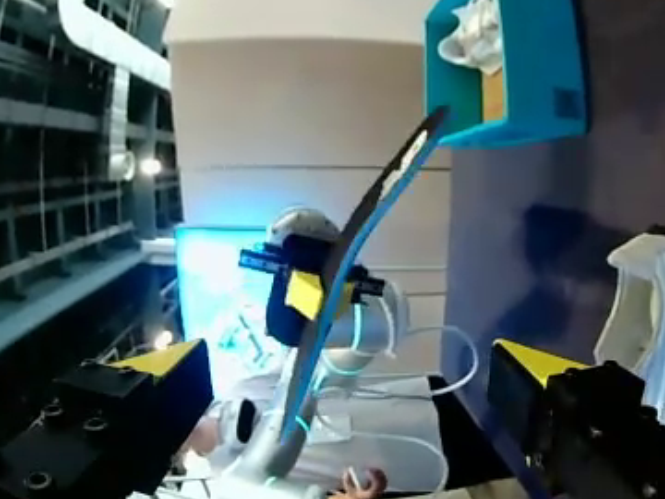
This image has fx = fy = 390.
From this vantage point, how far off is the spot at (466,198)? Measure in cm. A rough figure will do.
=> 93 cm
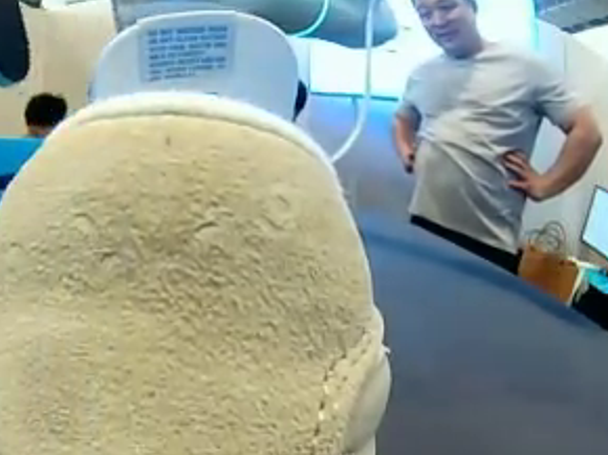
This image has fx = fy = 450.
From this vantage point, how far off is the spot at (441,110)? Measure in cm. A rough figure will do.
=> 117 cm
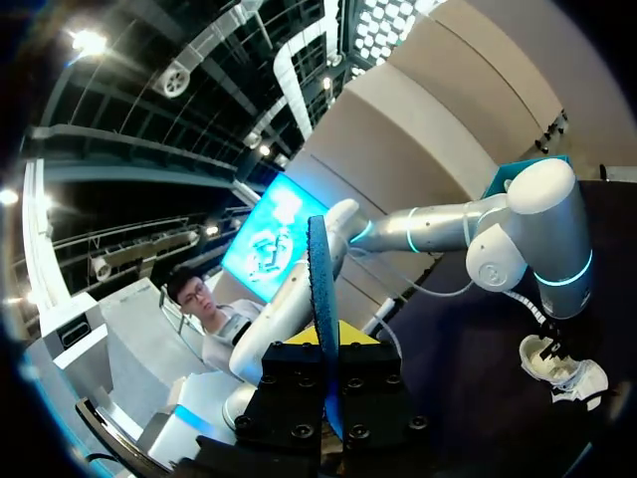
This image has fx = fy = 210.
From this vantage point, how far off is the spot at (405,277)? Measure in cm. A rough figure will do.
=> 211 cm
